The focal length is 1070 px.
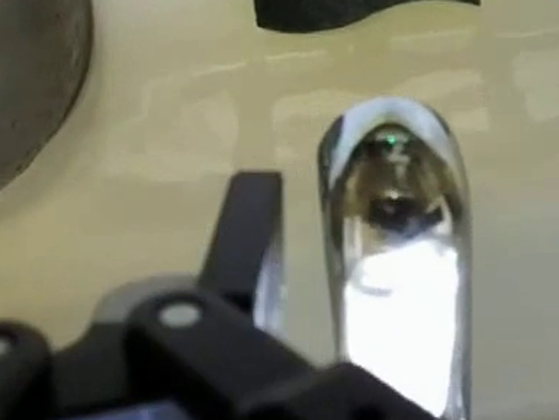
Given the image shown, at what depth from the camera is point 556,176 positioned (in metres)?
0.580

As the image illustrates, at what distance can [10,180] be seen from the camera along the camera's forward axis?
1.767ft

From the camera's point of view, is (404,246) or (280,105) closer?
(404,246)

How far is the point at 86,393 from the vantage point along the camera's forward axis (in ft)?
0.378

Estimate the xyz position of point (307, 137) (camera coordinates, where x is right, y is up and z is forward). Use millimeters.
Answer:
(15, 40, 581)

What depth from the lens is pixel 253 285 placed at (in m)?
0.129

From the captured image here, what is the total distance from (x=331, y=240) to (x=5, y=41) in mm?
323

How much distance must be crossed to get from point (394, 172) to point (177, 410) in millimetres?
95

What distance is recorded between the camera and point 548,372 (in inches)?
18.97

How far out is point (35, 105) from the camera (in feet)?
1.677

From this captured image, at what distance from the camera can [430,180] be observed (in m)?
0.196

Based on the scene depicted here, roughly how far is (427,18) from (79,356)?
1.512 feet

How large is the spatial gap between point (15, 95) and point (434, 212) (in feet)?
1.103

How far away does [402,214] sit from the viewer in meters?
0.195

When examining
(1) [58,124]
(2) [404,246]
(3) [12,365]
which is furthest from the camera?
(1) [58,124]

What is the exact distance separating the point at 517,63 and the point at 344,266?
0.390 meters

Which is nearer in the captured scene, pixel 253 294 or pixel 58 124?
pixel 253 294

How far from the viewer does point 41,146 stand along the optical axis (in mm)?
556

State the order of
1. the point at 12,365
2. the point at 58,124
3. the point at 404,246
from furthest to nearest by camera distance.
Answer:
the point at 58,124 → the point at 404,246 → the point at 12,365

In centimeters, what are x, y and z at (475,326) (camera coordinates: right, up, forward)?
(9.5, -5.6, 51.9)

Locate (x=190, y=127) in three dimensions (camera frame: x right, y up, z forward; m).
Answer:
(-0.048, 0.045, 0.582)

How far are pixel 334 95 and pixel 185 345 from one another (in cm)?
46.7
